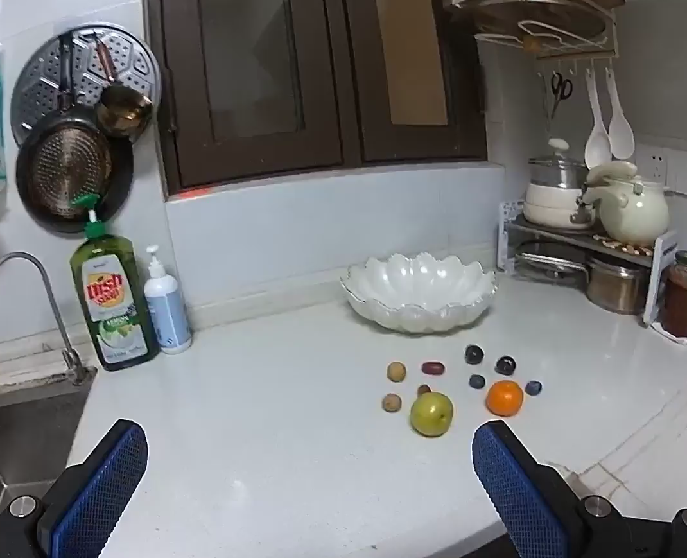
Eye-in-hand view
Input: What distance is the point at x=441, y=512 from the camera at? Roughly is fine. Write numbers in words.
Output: Thirty-one centimetres.
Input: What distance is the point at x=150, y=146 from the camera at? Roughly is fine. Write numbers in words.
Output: Sixty-one centimetres.
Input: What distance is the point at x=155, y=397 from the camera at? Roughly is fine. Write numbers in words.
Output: Fifty-one centimetres.
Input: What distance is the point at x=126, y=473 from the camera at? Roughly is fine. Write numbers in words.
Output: Nine centimetres.
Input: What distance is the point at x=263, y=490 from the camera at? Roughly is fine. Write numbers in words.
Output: Thirty-five centimetres.
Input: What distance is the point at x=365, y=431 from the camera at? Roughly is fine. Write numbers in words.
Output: Forty-three centimetres.
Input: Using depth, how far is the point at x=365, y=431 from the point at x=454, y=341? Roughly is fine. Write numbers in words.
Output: Twenty-five centimetres.
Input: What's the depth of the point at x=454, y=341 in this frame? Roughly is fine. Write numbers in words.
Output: Sixty-one centimetres.
